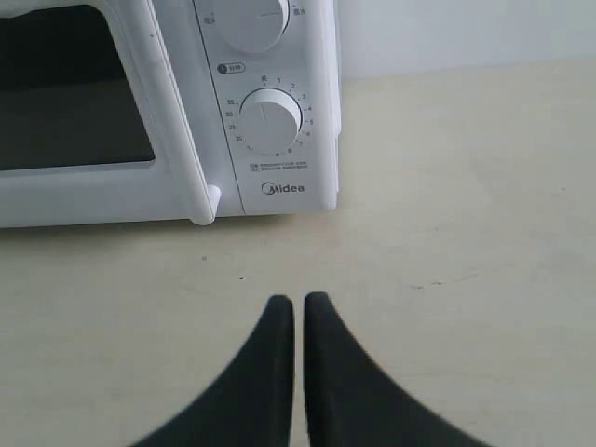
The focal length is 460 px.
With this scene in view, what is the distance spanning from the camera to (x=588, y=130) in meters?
0.49

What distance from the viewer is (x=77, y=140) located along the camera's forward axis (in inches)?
14.67

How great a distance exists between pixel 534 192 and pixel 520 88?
0.23 meters

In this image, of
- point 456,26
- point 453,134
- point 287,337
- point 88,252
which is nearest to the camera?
point 287,337

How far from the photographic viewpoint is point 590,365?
0.921 feet

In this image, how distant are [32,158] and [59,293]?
11.6 cm

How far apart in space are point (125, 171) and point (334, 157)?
17.5 cm

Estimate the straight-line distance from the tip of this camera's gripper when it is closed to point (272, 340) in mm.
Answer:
31

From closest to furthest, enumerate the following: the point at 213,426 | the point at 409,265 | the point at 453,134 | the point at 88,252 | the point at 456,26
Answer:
1. the point at 213,426
2. the point at 409,265
3. the point at 88,252
4. the point at 453,134
5. the point at 456,26

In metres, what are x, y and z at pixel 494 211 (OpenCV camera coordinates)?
(0.174, 0.007, 0.405)

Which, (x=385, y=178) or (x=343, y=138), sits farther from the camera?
(x=343, y=138)

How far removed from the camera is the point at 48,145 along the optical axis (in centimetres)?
37.9

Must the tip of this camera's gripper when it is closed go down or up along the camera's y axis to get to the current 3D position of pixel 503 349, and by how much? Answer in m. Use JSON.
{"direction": "down", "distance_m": 0.060}

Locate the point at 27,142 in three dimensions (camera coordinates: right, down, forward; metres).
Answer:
(-0.220, -0.050, 0.379)

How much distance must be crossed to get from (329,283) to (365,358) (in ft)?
0.92

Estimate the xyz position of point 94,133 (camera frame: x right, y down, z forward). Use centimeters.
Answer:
(-16.0, -5.6, 36.7)

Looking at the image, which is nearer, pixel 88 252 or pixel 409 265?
pixel 409 265

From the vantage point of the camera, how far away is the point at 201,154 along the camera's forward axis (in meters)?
0.37

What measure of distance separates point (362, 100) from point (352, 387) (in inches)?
22.62

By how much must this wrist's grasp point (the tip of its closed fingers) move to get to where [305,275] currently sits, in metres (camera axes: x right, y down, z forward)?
(0.006, 0.024, 0.251)

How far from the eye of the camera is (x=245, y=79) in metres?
0.33

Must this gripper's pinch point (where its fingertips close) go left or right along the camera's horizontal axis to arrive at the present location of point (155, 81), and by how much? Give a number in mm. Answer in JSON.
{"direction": "left", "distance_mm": 91}

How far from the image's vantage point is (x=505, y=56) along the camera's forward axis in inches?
25.27

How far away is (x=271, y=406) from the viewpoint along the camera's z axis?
69mm

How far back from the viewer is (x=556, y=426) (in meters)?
0.26

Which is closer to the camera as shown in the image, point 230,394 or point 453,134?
point 230,394

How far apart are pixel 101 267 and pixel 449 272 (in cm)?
29.4
